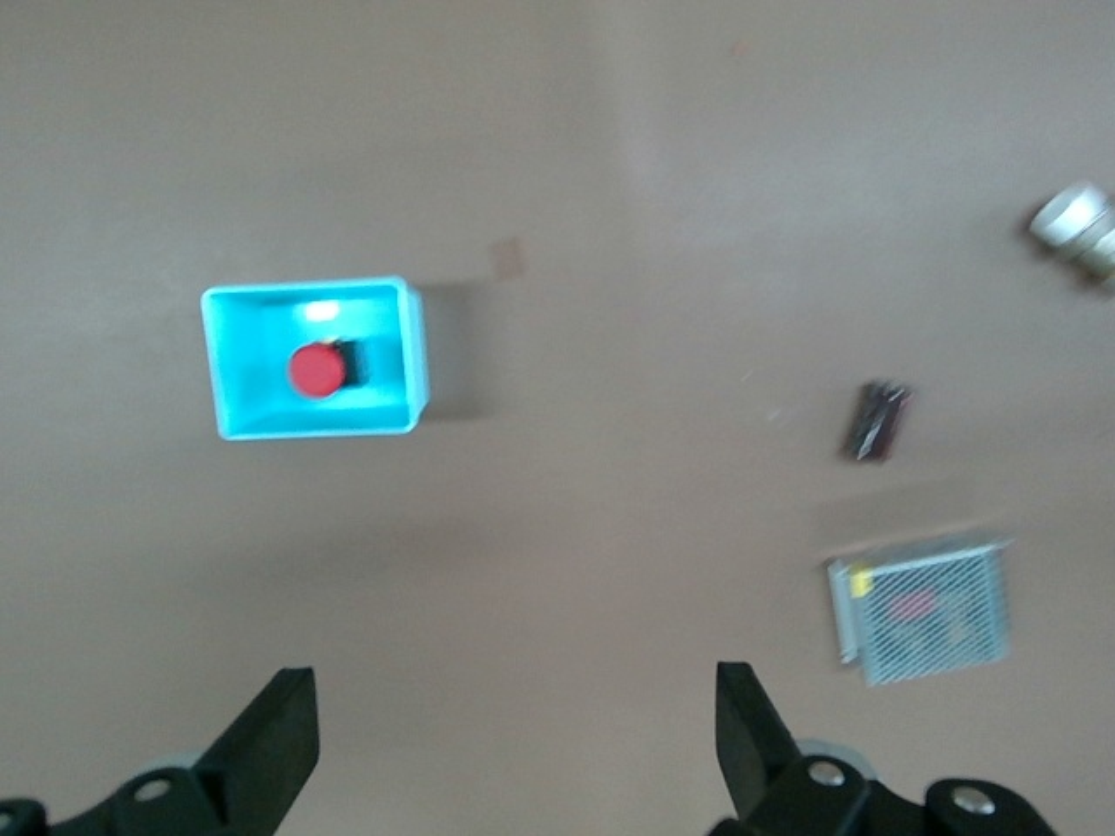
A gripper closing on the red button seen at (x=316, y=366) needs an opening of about 3.8 cm.
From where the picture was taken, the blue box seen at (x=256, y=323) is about 54.2 cm away.
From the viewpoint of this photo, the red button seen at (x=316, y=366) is 47.3 cm away.
